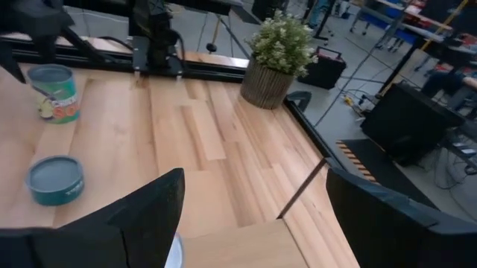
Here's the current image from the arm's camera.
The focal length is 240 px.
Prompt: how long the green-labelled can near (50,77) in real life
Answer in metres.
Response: Roughly 0.104 metres.

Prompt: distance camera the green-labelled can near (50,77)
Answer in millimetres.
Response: It's 411 millimetres away.

